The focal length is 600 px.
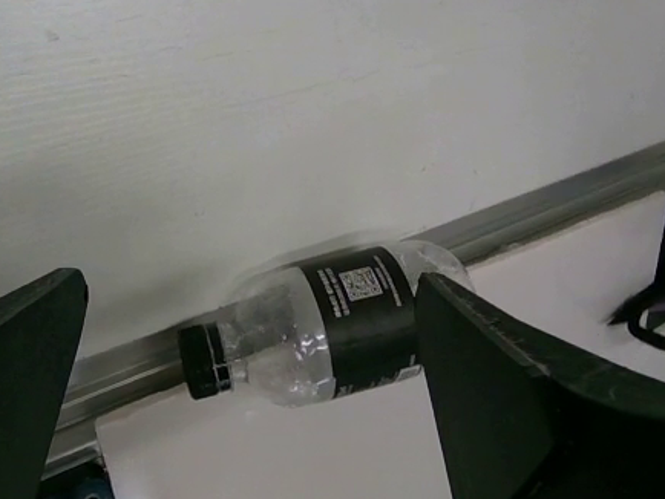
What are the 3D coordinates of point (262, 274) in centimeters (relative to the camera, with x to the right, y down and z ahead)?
(-3.3, 1.2, 28.3)

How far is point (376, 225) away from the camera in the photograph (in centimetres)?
31.2

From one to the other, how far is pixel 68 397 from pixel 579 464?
23.6 cm

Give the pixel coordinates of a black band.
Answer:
(374, 320)

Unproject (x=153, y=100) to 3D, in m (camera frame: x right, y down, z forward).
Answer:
(-0.069, -0.058, 0.224)

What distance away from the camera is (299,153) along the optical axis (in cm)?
27.0

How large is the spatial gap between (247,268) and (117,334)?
65 mm

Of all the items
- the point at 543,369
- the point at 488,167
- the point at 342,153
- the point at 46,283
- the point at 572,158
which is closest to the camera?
the point at 543,369

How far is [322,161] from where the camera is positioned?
278mm

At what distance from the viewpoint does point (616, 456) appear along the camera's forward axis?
6.8 cm

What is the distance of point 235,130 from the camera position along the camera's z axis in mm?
248

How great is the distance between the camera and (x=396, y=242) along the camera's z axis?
0.29 meters

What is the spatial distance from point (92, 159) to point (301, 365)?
119 millimetres

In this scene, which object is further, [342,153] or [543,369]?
[342,153]

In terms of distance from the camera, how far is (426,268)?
271 millimetres

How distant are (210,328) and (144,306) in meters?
0.03

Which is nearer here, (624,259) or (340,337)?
(340,337)

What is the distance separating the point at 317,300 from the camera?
256 millimetres
